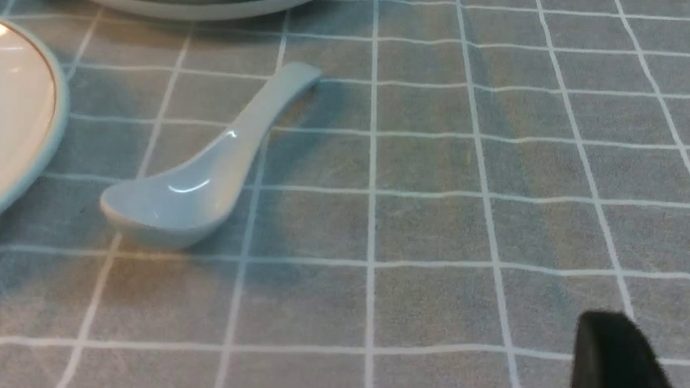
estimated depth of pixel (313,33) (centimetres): 40.0
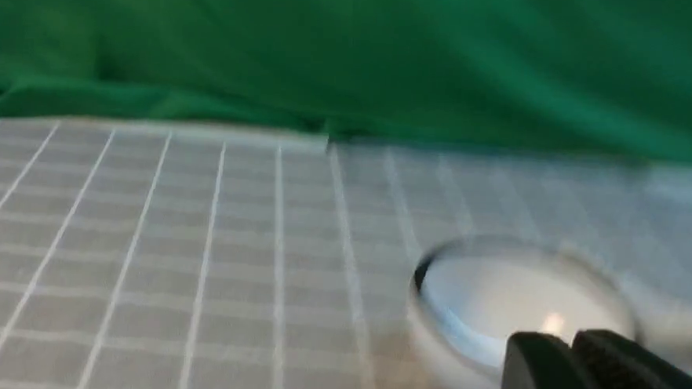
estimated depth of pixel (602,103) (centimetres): 66.9
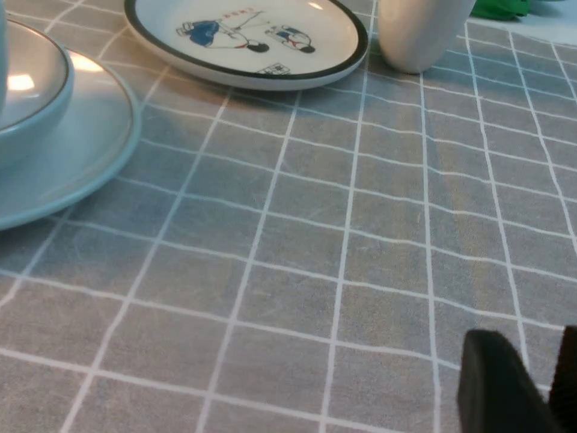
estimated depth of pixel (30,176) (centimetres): 27.9
